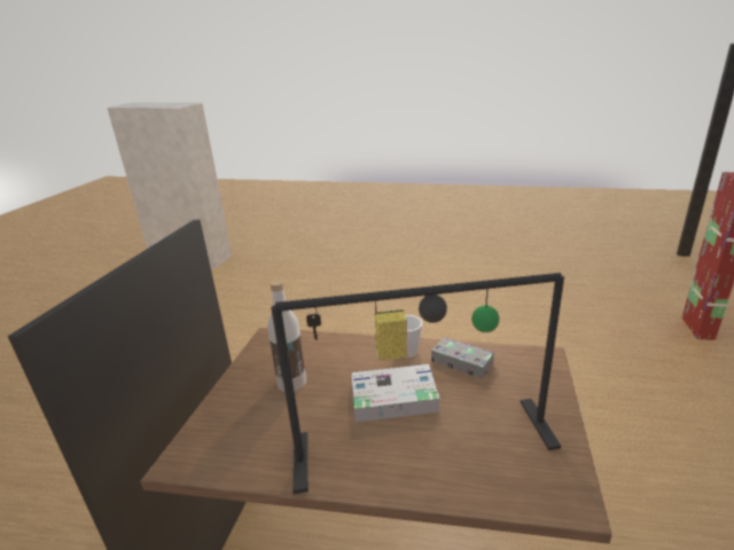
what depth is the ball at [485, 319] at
Seen from the camera, the ball at [485, 319] lies at a depth of 916 millimeters.
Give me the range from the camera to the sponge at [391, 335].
The distance between the lens and the sponge at [391, 335] is 887 millimeters.
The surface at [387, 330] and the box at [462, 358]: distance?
The Euclidean distance from the surface at [387, 330] to the box at [462, 358] measures 471 millimeters.
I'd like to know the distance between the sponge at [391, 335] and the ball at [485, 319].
Measured in 3D, the distance from the sponge at [391, 335] to the ball at [485, 319] is 190 millimeters.
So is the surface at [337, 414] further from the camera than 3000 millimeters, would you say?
No.
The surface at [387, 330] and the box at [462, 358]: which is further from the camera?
Comparing the surface at [387, 330] with the box at [462, 358], the object at greater depth is the box at [462, 358].
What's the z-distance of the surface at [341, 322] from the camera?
The estimated depth of the surface at [341, 322] from the camera is 2932 millimeters.
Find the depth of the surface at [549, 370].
Seen from the camera, the surface at [549, 370] lies at a depth of 1011 millimeters.
